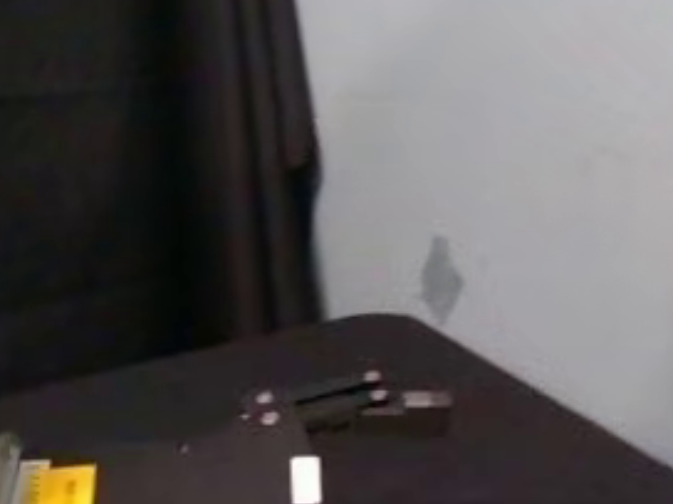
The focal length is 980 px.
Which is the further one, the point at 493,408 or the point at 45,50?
the point at 45,50

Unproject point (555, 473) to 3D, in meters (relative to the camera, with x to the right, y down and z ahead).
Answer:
(0.124, 0.126, 0.541)

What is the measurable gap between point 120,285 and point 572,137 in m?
0.51

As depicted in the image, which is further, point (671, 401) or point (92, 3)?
point (92, 3)

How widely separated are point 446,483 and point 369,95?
1.199ft

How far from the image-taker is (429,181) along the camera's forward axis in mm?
741

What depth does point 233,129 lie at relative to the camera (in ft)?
2.88

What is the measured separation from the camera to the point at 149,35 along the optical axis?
2.979 ft

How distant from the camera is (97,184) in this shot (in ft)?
3.00

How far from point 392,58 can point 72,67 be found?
29.2 cm

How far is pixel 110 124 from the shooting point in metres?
0.91

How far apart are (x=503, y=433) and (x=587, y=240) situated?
0.426ft

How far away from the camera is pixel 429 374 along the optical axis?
2.228 ft

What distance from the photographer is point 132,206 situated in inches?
36.61

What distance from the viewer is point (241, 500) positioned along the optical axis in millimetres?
310

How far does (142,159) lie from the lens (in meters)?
0.93

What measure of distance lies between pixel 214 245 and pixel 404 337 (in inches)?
10.05

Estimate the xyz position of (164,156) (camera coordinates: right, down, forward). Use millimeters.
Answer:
(-153, -87, 936)

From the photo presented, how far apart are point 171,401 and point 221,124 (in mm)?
289

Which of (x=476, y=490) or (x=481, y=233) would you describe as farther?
(x=481, y=233)

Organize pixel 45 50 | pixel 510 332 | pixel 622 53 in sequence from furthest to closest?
pixel 45 50 > pixel 510 332 > pixel 622 53

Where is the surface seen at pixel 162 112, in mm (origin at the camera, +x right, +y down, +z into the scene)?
(-154, -126, 926)

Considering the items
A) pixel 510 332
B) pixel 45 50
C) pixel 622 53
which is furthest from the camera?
pixel 45 50
